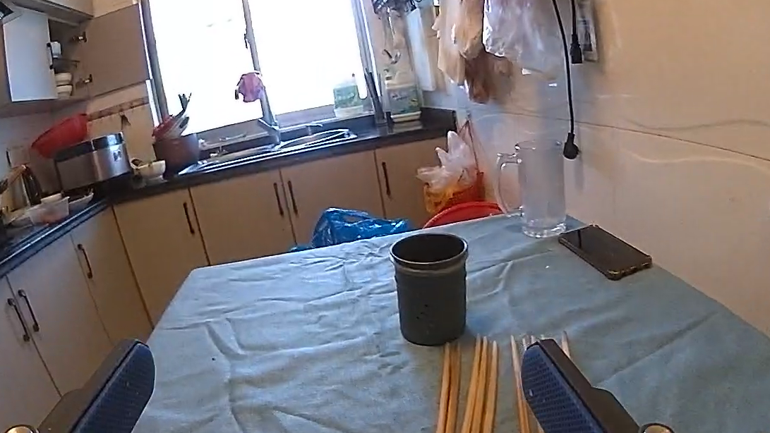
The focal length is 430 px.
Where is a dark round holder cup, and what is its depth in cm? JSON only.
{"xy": [430, 288], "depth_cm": 42.3}
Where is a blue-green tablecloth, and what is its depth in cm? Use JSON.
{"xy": [272, 424], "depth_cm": 35.8}
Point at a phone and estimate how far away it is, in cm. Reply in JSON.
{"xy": [604, 250], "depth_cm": 54.5}
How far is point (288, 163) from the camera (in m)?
1.641
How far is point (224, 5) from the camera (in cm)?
205.5
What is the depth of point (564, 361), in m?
0.092
